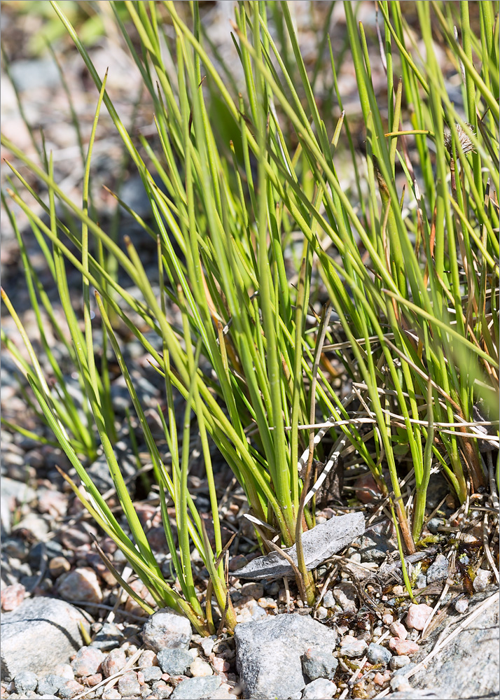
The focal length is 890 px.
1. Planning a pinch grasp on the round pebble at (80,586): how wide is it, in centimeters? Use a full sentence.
Width-wise, the round pebble at (80,586) comes in at 1.8 cm.
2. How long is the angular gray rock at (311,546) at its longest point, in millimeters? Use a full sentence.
At full length, the angular gray rock at (311,546) measures close to 49 mm.
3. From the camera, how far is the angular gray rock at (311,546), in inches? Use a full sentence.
The angular gray rock at (311,546) appears at a camera distance of 12.2 in.
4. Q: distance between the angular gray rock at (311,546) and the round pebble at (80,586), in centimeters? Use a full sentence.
The actual distance between the angular gray rock at (311,546) and the round pebble at (80,586) is close to 10.8 cm.
